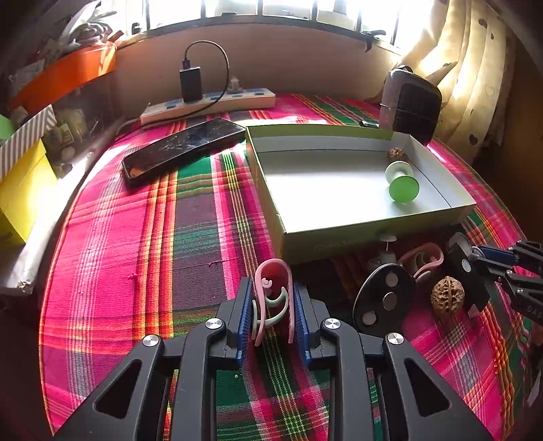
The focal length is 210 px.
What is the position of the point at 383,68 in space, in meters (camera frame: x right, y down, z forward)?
(0.338, -0.492, 0.421)

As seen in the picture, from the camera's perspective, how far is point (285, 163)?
0.213 m

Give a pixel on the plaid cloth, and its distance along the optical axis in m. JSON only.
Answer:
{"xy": [152, 237], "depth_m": 0.150}

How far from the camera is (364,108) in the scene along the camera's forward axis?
16.77 inches

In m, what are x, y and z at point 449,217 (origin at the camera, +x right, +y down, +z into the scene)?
(0.174, -0.013, 0.149)

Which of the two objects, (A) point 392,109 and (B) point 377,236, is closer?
(B) point 377,236

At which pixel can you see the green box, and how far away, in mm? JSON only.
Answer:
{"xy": [373, 233], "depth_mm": 130}

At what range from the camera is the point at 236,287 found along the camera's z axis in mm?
129

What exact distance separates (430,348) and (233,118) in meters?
0.387

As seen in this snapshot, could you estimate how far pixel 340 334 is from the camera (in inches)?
2.70

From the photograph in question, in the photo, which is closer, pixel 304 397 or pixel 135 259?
pixel 304 397

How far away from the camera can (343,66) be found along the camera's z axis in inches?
16.69

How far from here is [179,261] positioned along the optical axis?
0.454ft

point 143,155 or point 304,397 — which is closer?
point 304,397

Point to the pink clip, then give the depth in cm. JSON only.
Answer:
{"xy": [274, 299], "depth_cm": 11.4}

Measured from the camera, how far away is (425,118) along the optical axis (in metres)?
0.242

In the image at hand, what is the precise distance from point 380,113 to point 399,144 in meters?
0.074

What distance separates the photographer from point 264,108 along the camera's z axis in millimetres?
345

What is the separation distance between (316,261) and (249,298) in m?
0.062

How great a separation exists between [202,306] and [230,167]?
0.471ft
